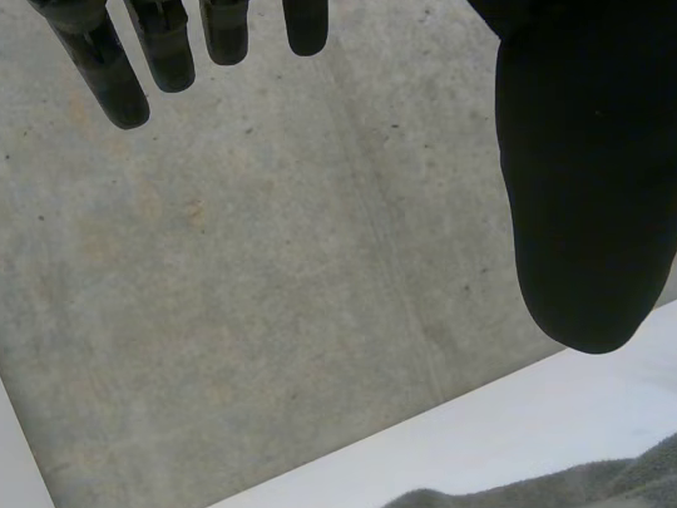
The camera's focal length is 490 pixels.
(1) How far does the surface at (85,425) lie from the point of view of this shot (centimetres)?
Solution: 68.1
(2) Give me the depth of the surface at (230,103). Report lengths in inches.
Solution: 27.6
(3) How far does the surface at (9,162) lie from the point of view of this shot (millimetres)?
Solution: 656
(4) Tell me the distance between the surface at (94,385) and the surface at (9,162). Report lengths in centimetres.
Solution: 33.0
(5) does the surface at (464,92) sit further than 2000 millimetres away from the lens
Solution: No.
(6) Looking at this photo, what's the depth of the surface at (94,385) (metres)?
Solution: 0.682
